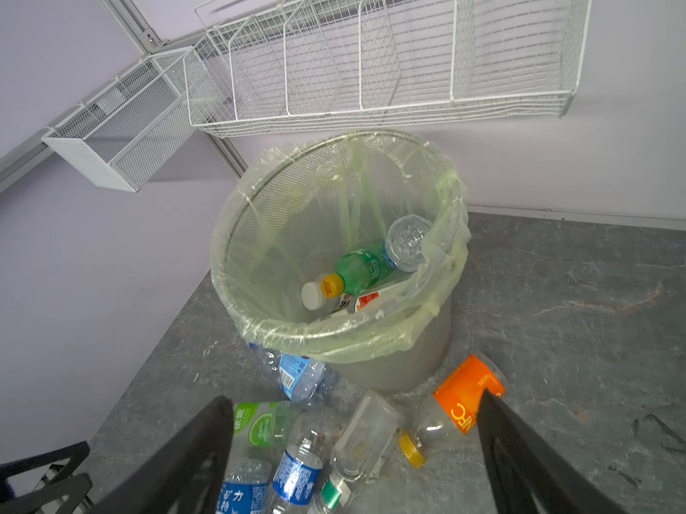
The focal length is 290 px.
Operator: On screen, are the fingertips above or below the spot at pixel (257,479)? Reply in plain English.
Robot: The fingertips appear above the spot at pixel (257,479) in the image.
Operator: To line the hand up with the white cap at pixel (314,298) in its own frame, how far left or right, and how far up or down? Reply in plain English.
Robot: It's 54 mm left and 163 mm down.
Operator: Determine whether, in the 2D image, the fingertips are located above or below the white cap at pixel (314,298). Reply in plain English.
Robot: The fingertips appear below the white cap at pixel (314,298) in the 2D image.
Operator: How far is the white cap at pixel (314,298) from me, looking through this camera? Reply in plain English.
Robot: Close to 419 mm.
